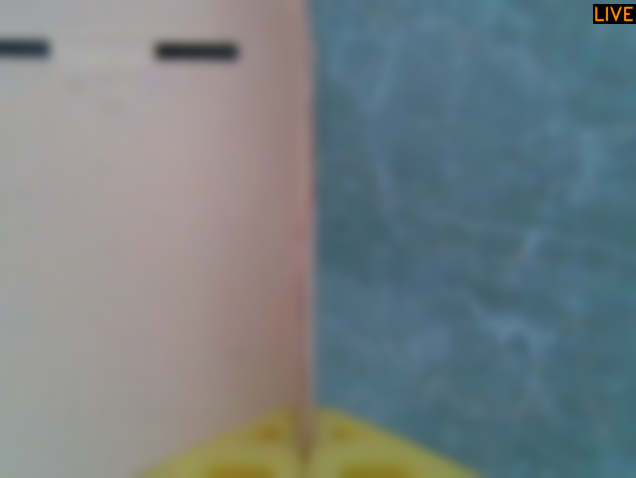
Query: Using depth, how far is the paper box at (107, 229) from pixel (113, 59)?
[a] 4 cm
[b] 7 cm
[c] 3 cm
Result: a
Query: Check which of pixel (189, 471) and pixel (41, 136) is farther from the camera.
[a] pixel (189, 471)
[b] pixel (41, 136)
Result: b
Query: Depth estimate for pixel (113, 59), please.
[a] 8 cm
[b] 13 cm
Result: b
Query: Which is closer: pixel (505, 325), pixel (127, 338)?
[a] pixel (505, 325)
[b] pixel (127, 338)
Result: b
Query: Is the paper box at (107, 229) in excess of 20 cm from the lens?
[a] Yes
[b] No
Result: b
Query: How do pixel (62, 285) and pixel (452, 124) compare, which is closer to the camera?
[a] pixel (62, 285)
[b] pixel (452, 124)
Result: a
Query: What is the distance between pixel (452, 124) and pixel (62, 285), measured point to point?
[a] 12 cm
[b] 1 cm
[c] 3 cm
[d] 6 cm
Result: a
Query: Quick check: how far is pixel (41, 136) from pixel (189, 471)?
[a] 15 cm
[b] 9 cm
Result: b
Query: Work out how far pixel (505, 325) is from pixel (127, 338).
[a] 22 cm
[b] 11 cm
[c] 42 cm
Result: b
